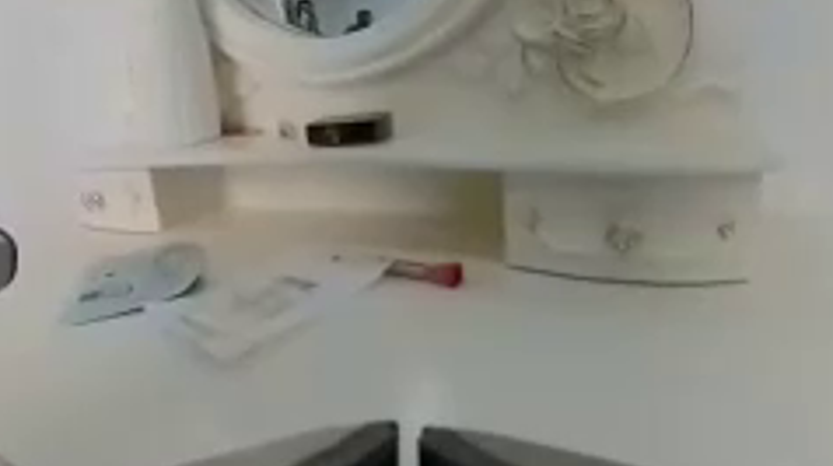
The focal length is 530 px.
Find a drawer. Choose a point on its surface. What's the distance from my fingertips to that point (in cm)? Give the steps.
Where the fingertips would meet: pixel (389, 425), depth ~ 10.7 cm
Drawer: pixel (635, 218), depth ~ 32.5 cm
Forward = object depth - fingertip depth = 32.5 - 10.7 = 21.8 cm
Right of the fingertips ~ 14.4 cm
Down from the fingertips ~ -2.6 cm
Total distance = sqrt(forward**2 + right**2 + down**2) = sqrt(21.8**2 + 14.4**2 + (-2.6)**2) = 26.3 cm
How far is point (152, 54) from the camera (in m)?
0.51
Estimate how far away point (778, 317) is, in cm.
27.3
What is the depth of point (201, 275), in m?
0.41
